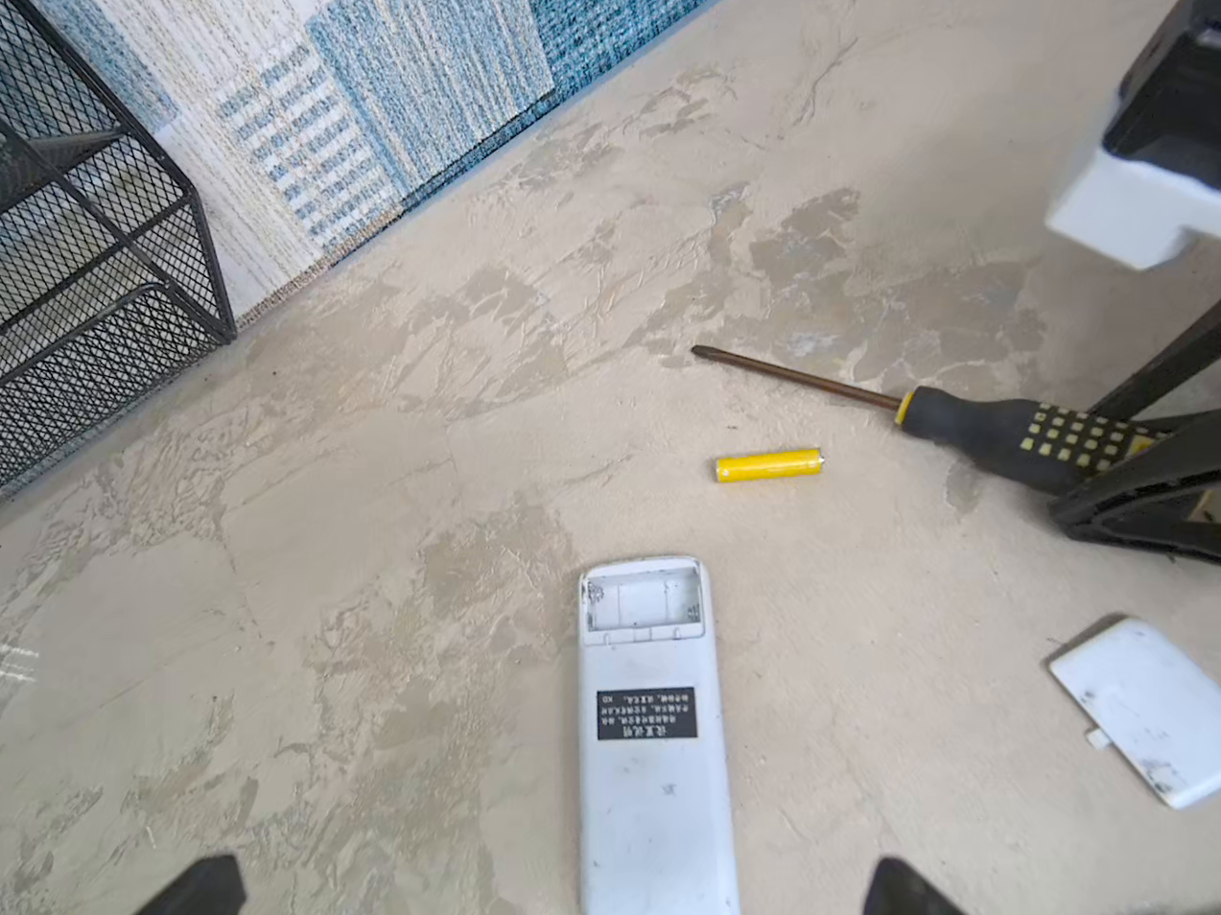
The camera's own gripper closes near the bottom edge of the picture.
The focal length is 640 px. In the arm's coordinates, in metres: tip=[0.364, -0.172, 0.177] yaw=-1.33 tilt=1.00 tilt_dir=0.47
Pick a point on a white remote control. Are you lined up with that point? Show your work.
White remote control: at (662, 907)
Spot straight below the gripper: (680, 896)
Gap right in the image ≈ -0.007 m
Gap up in the image ≈ -0.002 m
Image right, in the arm's axes = (cos(yaw), sin(yaw)) = (cos(-1.33), sin(-1.33)) = (0.238, -0.971)
Image up, in the arm's axes = (-sin(yaw), cos(yaw)) = (0.971, 0.238)
Move = gap right · image right + gap up · image up = -0.007 · (0.238, -0.971) + (-0.002) · (0.971, 0.238) = (-0.004, 0.006) m
Goal = tip + move = (0.364, -0.172) + (-0.004, 0.006) = (0.360, -0.166) m
Distance to move = √((-0.004)² + 0.006²) = 0.007 m
Lined up (within 0.02 m)? 0.007 < 0.02, so yes
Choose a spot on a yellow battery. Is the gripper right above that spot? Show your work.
Yellow battery: at (789, 463)
Spot straight below the gripper: (680, 896)
Gap right in the image ≈ 0.060 m
Gap up in the image ≈ 0.150 m
Image right, in the arm's axes = (cos(yaw), sin(yaw)) = (cos(-1.33), sin(-1.33)) = (0.238, -0.971)
Image up, in the arm's axes = (-sin(yaw), cos(yaw)) = (0.971, 0.238)
Move = gap right · image right + gap up · image up = 0.060 · (0.238, -0.971) + 0.150 · (0.971, 0.238) = (0.160, -0.023) m
Goal = tip + move = (0.364, -0.172) + (0.160, -0.023) = (0.524, -0.195) m
Distance to move = √(0.160² + (-0.023)²) = 0.162 m
Lined up (within 0.02 m)? 0.162 ≥ 0.02, so no
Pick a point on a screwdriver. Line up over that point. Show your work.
Screwdriver: at (1039, 443)
Spot straight below the gripper: (680, 896)
Gap right in the image ≈ 0.141 m
Gap up in the image ≈ 0.131 m
Image right, in the arm's axes = (cos(yaw), sin(yaw)) = (cos(-1.33), sin(-1.33)) = (0.238, -0.971)
Image up, in the arm's axes = (-sin(yaw), cos(yaw)) = (0.971, 0.238)
Move = gap right · image right + gap up · image up = 0.141 · (0.238, -0.971) + 0.131 · (0.971, 0.238) = (0.161, -0.106) m
Goal = tip + move = (0.364, -0.172) + (0.161, -0.106) = (0.525, -0.278) m
Distance to move = √(0.161² + (-0.106)²) = 0.193 m
Already lined up (within 0.02 m)? 0.193 ≥ 0.02, so no
